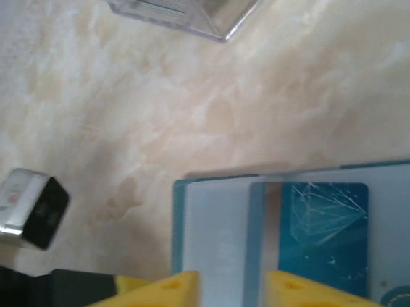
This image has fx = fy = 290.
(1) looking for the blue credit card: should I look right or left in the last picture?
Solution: right
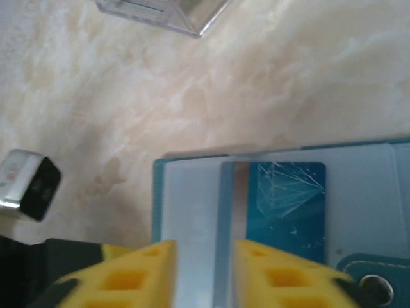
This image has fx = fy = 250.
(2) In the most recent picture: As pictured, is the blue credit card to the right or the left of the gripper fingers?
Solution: right
